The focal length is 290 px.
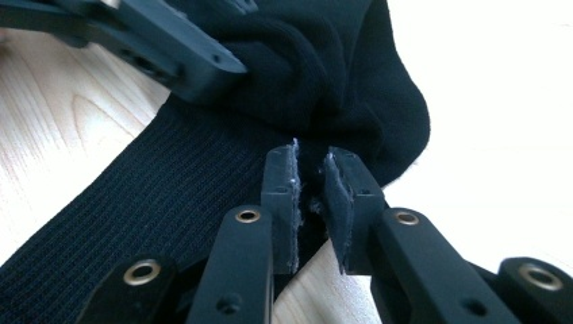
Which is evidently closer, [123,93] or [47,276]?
[47,276]

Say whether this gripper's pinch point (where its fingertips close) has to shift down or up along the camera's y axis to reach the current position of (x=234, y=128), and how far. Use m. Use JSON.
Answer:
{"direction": "up", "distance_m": 0.019}

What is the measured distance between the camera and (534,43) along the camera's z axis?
0.494 ft

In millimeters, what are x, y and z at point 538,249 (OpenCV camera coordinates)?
(91, 32, 105)

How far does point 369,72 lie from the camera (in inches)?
4.99

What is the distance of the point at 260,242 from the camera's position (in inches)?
2.40

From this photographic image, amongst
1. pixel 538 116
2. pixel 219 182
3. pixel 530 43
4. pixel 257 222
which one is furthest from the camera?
pixel 530 43

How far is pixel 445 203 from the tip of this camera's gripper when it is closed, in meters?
0.05

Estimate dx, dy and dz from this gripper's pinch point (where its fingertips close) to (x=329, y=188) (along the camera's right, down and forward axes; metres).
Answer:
(0.004, 0.002, -0.022)

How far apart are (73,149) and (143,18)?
0.08 meters

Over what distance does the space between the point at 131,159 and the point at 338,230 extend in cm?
7.6

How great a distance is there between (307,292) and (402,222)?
0.05 meters

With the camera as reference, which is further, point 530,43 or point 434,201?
point 530,43

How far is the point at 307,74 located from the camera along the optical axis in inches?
3.71

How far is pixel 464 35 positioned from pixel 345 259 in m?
0.14

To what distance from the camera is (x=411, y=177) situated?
0.11 m

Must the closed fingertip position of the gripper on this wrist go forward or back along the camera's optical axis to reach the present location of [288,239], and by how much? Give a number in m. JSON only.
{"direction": "back", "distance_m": 0.038}

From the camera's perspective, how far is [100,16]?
77 mm

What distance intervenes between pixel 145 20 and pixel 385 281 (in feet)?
0.29

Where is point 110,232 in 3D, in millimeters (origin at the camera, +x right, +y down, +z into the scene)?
(-56, 23, 93)

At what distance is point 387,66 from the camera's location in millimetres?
129

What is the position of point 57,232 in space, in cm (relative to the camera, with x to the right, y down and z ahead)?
(-7.2, 2.3, 9.2)

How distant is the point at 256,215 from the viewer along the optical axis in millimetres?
69

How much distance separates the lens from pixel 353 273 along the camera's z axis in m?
0.08

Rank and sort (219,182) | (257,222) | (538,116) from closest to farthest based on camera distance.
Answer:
(257,222) → (219,182) → (538,116)

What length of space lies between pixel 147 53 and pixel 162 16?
11 mm
